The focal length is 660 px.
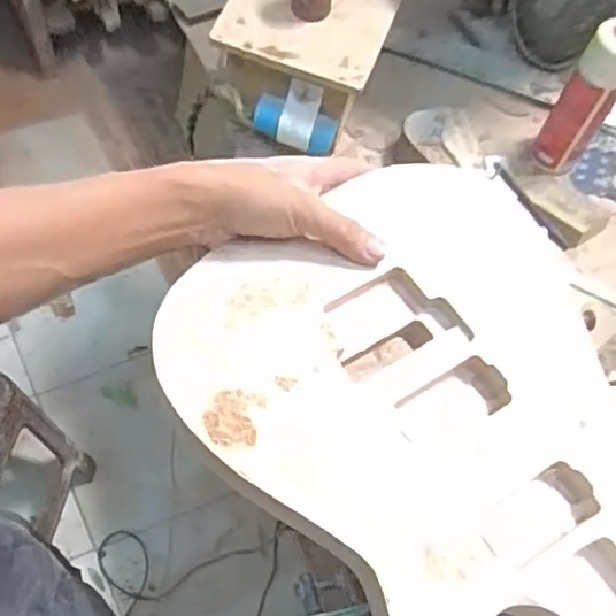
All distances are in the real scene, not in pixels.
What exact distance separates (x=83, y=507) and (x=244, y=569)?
0.37 meters

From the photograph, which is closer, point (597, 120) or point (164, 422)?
point (597, 120)

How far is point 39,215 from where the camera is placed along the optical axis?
1.351 ft

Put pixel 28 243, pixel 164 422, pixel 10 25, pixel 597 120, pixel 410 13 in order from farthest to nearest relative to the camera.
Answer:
pixel 10 25, pixel 164 422, pixel 410 13, pixel 597 120, pixel 28 243

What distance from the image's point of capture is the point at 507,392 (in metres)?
0.46

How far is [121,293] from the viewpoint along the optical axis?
162.7 cm

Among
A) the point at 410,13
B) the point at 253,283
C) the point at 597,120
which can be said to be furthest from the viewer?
the point at 410,13

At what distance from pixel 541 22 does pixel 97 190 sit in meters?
0.86

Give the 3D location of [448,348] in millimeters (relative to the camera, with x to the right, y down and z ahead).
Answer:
(93, 34, 465)

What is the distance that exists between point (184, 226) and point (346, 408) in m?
0.16

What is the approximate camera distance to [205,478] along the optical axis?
1.43 m

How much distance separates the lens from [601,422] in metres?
0.45

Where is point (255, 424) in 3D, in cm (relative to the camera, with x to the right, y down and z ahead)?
(-3.5, 7.8, 41.2)

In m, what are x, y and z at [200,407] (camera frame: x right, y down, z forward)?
(-0.070, 0.067, 0.414)

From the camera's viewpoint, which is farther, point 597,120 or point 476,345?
point 597,120

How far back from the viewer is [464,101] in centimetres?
108.4

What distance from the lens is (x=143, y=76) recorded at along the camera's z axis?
1969 mm

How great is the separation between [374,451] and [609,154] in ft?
2.58

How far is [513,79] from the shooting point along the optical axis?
1.10 m

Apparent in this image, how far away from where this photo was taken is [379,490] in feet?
1.35

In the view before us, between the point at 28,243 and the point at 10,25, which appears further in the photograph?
the point at 10,25

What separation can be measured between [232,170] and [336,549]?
0.26m

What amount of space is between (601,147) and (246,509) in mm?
891
